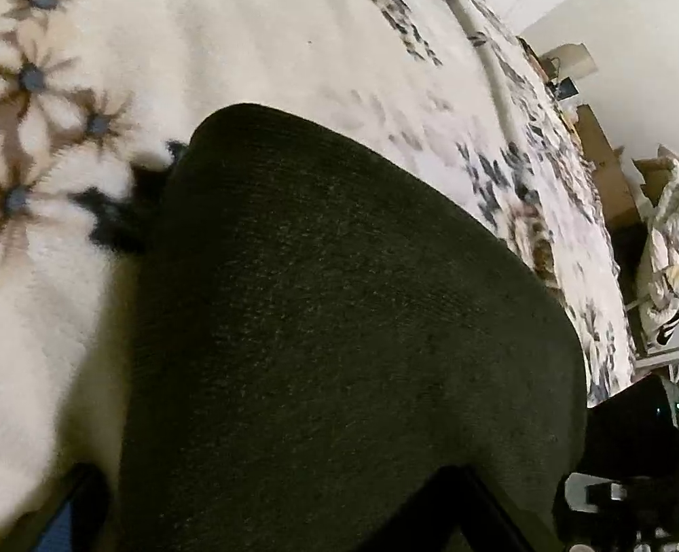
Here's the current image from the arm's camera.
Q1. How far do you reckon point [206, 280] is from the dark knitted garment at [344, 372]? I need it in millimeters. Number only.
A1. 35

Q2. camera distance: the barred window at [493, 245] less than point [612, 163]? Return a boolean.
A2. Not found

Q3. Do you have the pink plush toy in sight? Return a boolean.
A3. False

